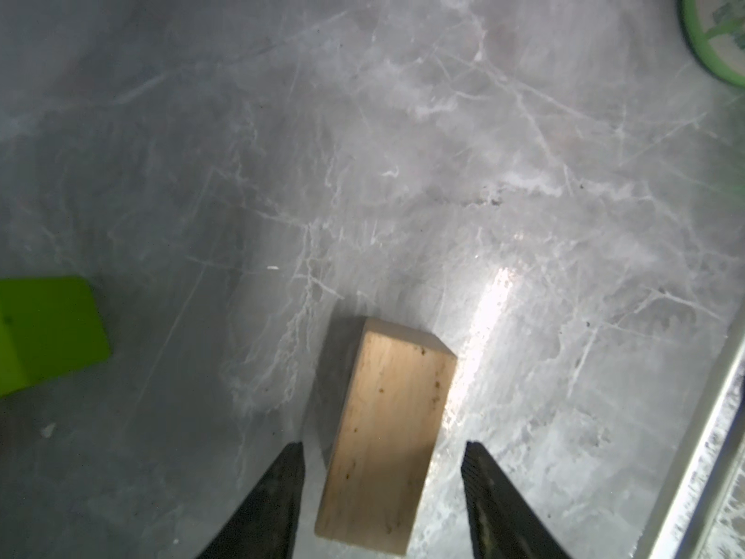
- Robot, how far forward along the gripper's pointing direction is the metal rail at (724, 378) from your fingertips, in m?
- 0.034 metres
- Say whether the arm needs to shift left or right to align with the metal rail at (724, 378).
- Right
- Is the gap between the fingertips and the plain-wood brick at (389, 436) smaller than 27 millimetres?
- Yes
